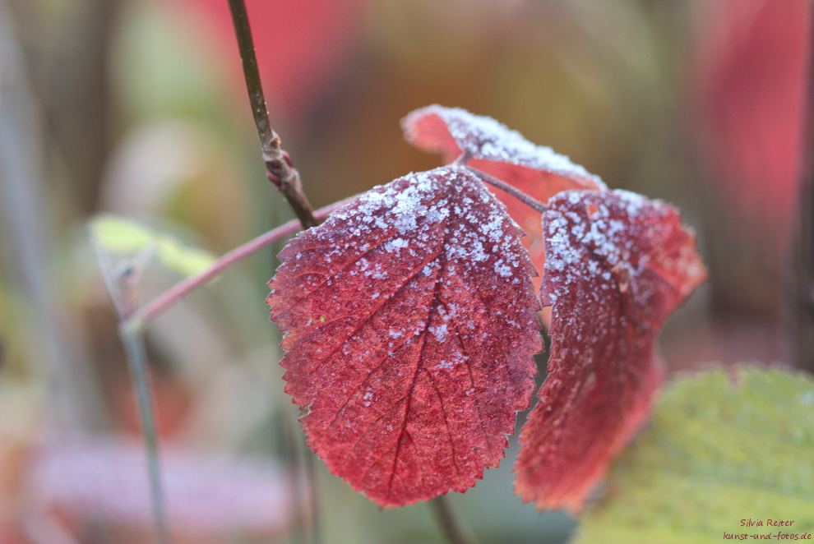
Comparing how far the blurred green leaf located at column 143, row 239 and the spot at pixel column 451, row 442 are from the camera, the nearer is the spot at pixel column 451, row 442.
Between the spot at pixel column 694, row 433 and the spot at pixel column 290, row 301, the nearer to the camera turns out to be the spot at pixel column 290, row 301.
The segment joining the thin branch located at column 218, row 269 and the blurred green leaf located at column 143, row 239 has a length of 31 millimeters.
Between the spot at pixel column 451, row 442 and the spot at pixel column 694, row 433, the distance is 60 millimeters.
Relative to the camera, the spot at pixel column 572, row 255 sits at a depth of 94 millimeters.
